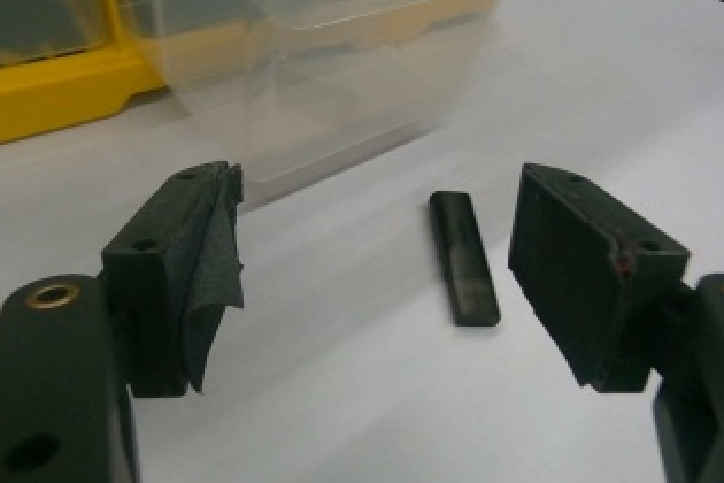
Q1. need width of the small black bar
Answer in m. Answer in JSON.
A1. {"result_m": 0.018}

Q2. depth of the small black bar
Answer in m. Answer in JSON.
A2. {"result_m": 0.193}

